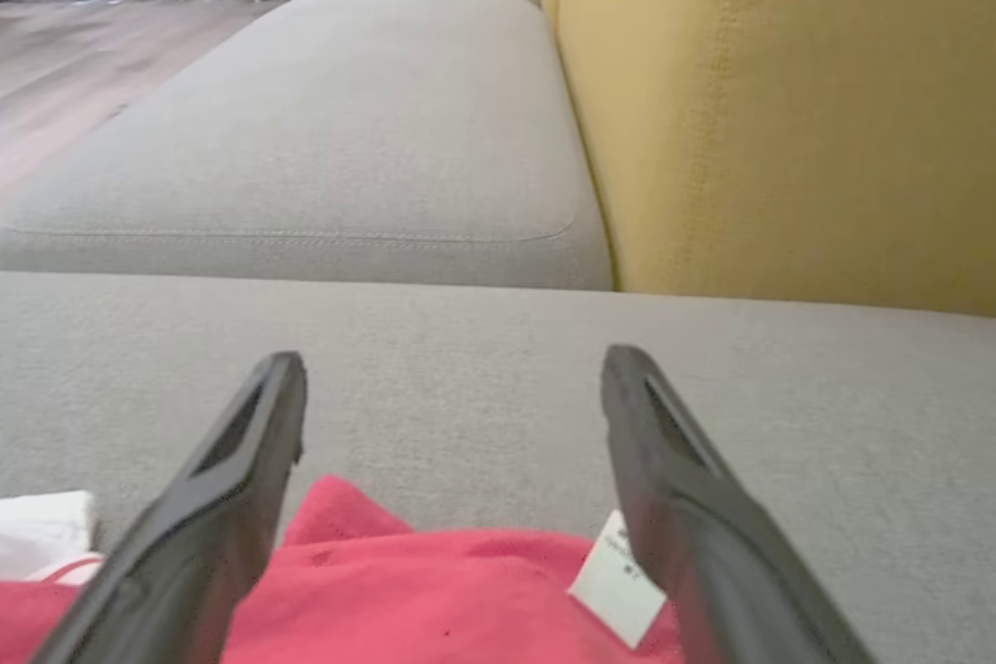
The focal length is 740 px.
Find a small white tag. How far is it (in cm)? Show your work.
Position in the image: (612, 588)
Edge pixels: (590, 549), (658, 610)
Size in the image = sqrt((658 - 590)**2 + (610 - 549)**2) = 91 px
True size ~ 2.5 cm
Depth = focal length * true size / size in the image = 740 * 2.5 / 91 = 20.3 cm
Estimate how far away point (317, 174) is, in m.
0.651
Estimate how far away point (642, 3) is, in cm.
61.8
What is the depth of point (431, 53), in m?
0.982
